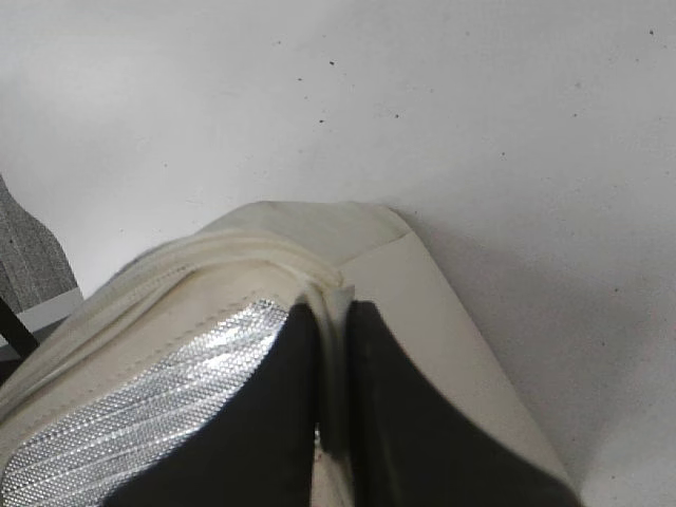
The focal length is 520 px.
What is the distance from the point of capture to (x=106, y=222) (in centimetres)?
31.5

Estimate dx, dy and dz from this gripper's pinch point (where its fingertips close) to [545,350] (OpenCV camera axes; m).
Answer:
(0.088, 0.024, 0.100)

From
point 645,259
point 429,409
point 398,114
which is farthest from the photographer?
point 398,114

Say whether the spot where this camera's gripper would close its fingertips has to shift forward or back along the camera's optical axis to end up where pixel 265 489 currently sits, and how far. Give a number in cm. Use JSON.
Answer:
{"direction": "back", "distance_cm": 6.5}

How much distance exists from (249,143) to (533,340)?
168 millimetres

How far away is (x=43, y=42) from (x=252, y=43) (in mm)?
152

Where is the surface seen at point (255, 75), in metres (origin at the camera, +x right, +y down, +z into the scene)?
(-0.044, -0.082, 0.268)

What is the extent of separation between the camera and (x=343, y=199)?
0.253 meters

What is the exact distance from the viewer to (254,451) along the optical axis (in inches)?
2.57

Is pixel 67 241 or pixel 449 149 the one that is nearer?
pixel 449 149

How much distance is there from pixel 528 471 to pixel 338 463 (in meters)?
0.051

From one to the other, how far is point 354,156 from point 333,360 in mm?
159

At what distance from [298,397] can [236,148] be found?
21.4 cm

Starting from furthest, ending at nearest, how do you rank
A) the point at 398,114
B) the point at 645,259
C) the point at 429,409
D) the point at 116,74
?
the point at 116,74 > the point at 398,114 > the point at 645,259 > the point at 429,409

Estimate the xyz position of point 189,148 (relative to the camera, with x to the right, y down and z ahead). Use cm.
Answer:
(-8.3, -4.7, 28.7)

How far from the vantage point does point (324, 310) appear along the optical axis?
0.363 ft

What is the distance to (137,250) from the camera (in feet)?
1.008

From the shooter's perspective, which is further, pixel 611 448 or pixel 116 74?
pixel 116 74

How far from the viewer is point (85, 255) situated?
0.324 meters

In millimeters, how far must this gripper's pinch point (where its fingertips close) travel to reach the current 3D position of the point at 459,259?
125

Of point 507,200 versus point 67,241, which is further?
point 67,241

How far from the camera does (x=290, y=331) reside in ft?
0.329

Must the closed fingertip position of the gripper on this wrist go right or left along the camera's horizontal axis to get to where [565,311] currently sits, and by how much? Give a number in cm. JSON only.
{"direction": "right", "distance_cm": 9.5}

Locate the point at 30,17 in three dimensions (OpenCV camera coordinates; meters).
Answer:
(-0.195, -0.136, 0.328)

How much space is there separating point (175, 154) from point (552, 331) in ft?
0.699

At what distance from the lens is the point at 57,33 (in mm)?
320

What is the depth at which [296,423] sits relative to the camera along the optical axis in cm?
7.2
